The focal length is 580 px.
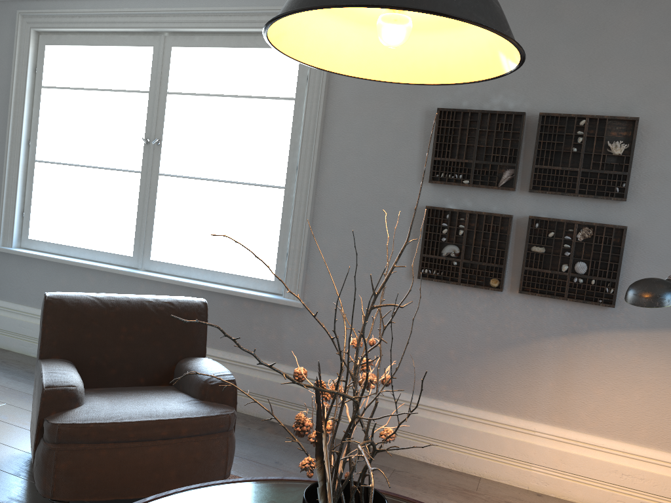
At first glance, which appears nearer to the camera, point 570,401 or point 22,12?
point 570,401

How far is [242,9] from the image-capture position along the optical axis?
3675mm

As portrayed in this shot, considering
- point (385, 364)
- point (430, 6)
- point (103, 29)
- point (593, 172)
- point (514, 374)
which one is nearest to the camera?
point (430, 6)

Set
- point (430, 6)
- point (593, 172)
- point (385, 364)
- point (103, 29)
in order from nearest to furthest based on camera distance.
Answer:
point (430, 6) → point (593, 172) → point (385, 364) → point (103, 29)

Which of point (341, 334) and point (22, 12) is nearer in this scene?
point (341, 334)

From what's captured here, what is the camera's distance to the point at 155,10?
391 cm

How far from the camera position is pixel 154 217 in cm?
403

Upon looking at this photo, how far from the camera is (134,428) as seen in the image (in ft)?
7.38

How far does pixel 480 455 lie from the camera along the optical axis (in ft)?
10.4

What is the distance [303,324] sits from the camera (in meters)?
3.60

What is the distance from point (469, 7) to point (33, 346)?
436 centimetres

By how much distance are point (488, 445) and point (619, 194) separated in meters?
1.50

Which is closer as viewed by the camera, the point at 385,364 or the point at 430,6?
the point at 430,6

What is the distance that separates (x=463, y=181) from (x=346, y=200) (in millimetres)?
705

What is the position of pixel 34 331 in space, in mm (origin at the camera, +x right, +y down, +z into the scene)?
(-2248, 623, 4339)

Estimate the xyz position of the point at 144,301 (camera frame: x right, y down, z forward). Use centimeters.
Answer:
(-97, 27, 295)

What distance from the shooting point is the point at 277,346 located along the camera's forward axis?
3.66m

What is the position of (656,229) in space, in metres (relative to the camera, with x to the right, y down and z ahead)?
(1.60, -0.09, 2.90)

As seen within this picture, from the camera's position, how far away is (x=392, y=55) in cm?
135

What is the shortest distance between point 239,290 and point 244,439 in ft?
2.99

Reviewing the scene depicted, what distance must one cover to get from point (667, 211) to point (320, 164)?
1890mm

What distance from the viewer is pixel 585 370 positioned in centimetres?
303

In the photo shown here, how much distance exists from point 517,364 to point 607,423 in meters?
0.52
